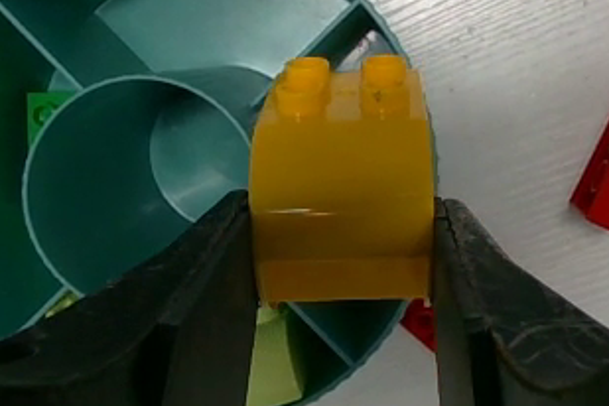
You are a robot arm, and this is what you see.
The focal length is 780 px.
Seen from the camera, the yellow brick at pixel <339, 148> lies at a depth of 0.150 m.
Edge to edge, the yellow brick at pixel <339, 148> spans 0.034 m.
